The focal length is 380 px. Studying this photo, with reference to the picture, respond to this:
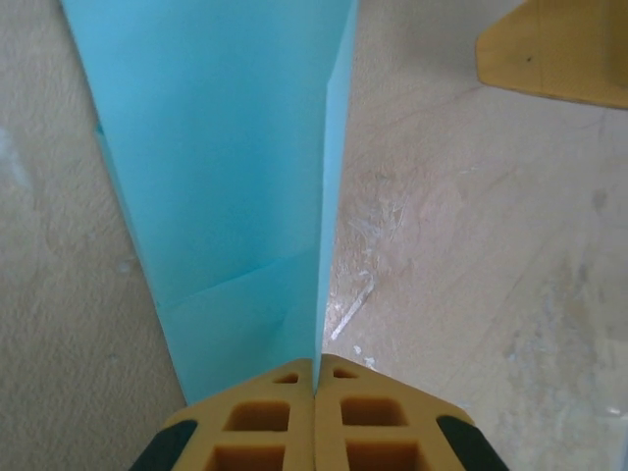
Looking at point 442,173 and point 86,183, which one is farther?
point 442,173

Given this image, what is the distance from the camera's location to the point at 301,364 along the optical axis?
0.085m

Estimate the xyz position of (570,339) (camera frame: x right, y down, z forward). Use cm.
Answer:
(14.5, 5.9, 21.0)

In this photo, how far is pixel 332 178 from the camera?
0.412 ft

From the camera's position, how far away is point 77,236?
8.6 centimetres

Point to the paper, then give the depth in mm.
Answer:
(226, 177), 106 mm

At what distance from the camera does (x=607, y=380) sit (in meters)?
0.232

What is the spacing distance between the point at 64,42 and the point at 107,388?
8.0cm

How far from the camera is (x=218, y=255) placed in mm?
104

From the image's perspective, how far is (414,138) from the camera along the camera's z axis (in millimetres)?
151

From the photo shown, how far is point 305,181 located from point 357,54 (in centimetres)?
5.5

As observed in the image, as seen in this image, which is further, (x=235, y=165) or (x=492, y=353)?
(x=492, y=353)

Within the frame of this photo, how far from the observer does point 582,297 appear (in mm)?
222

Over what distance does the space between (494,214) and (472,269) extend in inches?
1.24

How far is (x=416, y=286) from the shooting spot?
145 mm

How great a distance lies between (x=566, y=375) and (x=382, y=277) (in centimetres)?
14.6

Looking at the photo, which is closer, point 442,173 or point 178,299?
point 178,299

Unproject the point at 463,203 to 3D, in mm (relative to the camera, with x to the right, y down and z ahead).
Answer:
(67, -13, 166)
